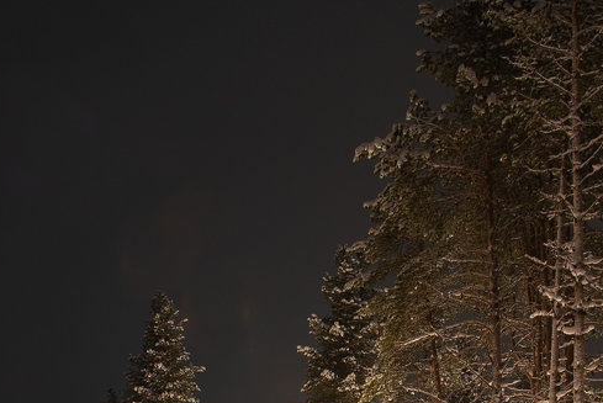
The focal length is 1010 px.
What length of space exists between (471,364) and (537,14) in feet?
24.6

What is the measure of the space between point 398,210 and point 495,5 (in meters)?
4.20

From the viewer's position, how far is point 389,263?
23.6 m

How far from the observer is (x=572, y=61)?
17485mm

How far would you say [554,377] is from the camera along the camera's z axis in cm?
1764

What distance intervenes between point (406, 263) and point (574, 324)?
16.0 feet

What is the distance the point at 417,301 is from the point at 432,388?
5279mm

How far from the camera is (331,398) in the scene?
3380 cm

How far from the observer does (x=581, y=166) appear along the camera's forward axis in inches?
666

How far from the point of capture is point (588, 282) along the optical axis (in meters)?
16.4

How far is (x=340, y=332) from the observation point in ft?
111

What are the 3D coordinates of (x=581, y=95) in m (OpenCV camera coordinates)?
(4.76, -1.77, 17.75)

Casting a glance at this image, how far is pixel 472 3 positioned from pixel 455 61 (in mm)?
1264

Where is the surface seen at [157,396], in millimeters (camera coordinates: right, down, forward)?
(-5364, 7241, 36981)

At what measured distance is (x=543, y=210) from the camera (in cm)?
1928

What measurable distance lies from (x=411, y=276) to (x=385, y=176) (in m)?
2.53

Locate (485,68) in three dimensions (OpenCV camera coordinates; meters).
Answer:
(3.43, -2.45, 19.49)

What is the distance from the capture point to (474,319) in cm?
1971
